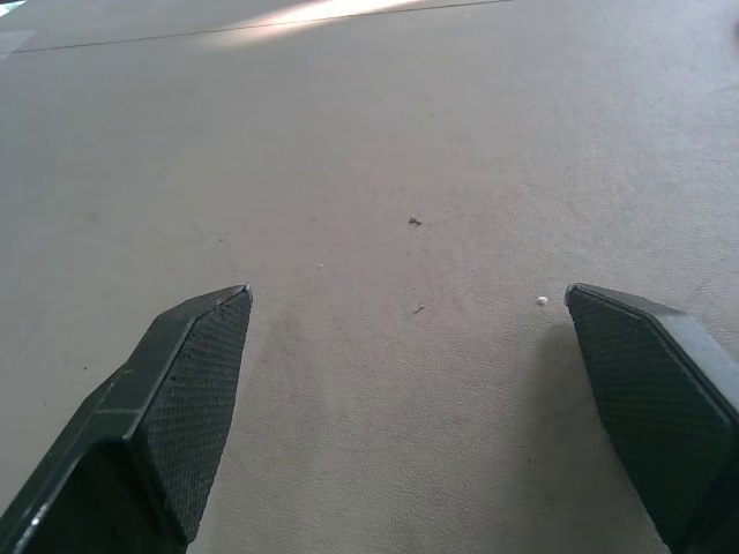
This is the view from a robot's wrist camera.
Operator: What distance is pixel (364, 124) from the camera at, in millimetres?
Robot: 172 millimetres.
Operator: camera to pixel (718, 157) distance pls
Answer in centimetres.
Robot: 12.9 centimetres.
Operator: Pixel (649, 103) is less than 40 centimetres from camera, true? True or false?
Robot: True.
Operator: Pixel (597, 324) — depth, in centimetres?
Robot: 8.9 centimetres.
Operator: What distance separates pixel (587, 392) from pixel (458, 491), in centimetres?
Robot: 3.4 centimetres.
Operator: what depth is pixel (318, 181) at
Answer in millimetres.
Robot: 154 millimetres.
